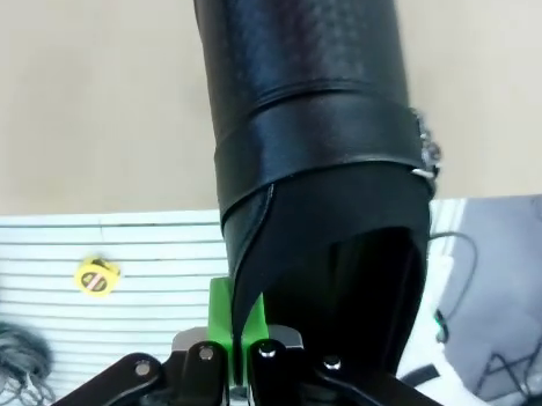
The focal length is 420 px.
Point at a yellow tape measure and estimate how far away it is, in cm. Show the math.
Position in the image: (96, 278)
Edge pixels: (78, 267), (115, 285)
Size in the image = sqrt((115 - 78)^2 + (285 - 267)^2) = 41 px
Physical size: about 5.8 cm
Distance = focal length * physical size / size in the image = 420 * 5.8 / 41 = 59.4 cm
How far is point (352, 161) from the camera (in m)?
0.10
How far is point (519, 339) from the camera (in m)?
1.94
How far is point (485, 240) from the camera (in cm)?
156.6
